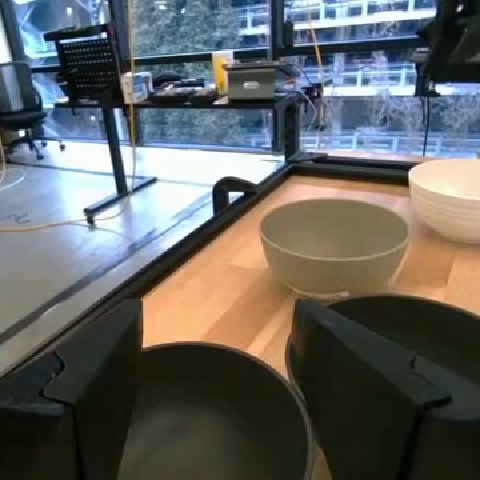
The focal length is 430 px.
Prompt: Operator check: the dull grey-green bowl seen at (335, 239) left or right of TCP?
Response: Right

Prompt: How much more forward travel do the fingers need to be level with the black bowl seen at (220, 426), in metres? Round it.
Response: About 0.14 metres

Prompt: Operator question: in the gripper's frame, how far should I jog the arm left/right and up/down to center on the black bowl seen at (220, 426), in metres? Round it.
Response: 0.02 metres right / 0.16 metres down

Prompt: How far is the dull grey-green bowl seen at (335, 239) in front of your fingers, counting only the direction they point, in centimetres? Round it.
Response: About 38 centimetres

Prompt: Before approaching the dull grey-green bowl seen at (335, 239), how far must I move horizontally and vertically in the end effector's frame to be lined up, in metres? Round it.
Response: 0.17 metres right / 0.11 metres down

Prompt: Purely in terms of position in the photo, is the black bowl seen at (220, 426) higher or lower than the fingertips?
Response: Lower

